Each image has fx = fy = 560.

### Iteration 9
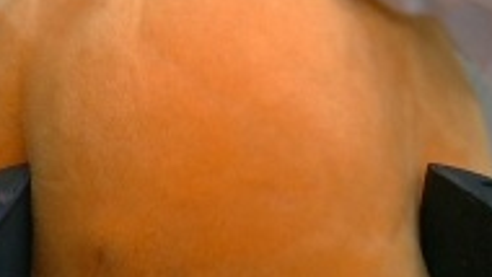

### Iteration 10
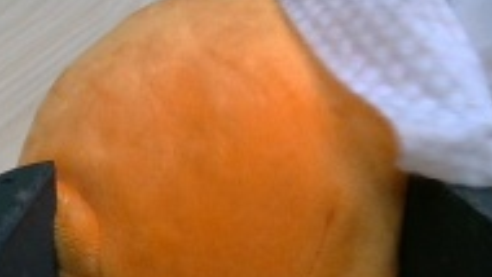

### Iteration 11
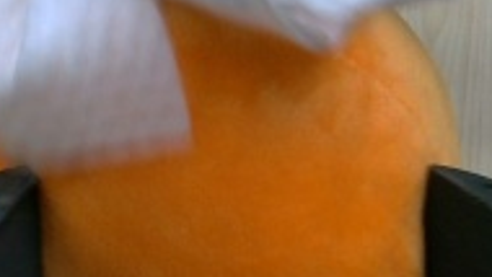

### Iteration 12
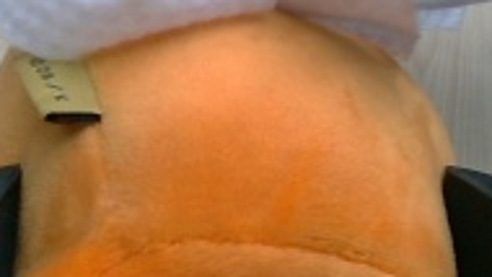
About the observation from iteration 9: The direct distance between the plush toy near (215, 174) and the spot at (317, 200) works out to 1.4 cm.
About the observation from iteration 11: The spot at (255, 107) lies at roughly 8.5 cm from the camera.
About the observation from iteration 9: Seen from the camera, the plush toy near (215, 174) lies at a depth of 7.4 cm.
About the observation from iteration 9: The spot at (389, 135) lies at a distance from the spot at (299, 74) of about 1.7 cm.
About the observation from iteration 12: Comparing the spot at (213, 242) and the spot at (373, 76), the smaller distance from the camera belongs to the spot at (213, 242).
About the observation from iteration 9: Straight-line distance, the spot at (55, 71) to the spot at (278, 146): 3.5 cm.
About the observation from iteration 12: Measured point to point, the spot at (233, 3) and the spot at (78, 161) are 3.4 cm apart.
